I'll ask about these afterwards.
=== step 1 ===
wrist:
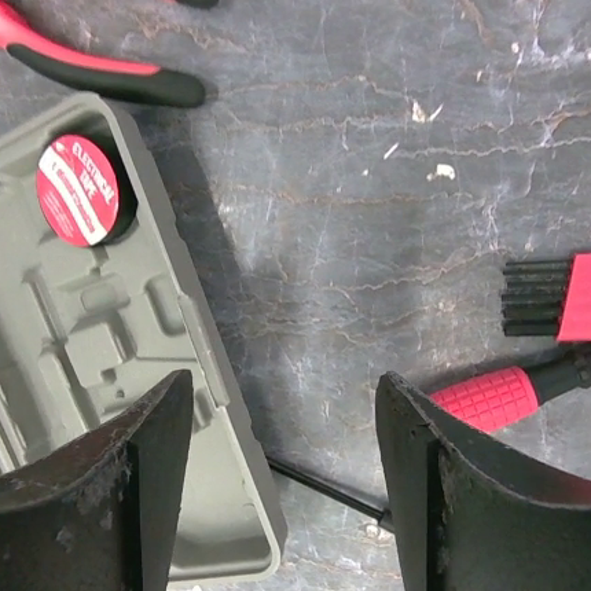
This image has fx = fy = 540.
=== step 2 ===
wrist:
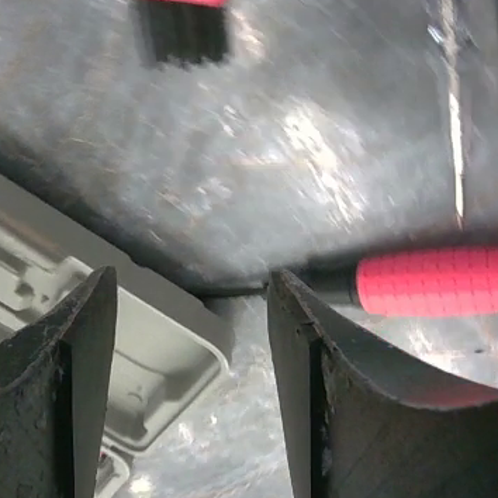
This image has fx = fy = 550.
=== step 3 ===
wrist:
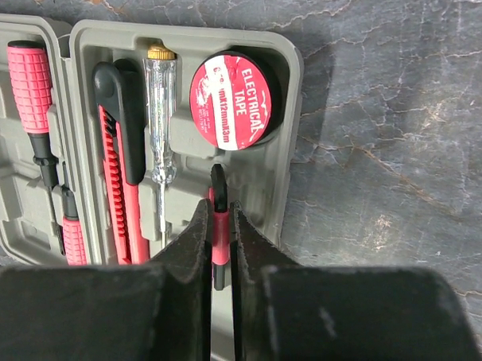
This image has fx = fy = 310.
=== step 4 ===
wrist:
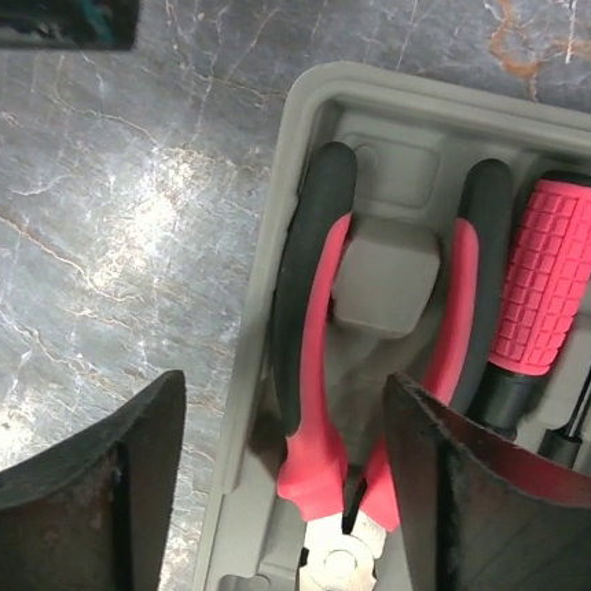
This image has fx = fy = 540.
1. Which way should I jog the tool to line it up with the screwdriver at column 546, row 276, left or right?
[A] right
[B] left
[A]
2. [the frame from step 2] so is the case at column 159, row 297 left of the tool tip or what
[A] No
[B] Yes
[B]
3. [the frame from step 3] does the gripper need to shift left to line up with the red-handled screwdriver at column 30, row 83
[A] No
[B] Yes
[B]
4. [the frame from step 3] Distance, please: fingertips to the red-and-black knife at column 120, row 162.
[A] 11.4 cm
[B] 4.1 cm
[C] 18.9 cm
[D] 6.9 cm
[D]
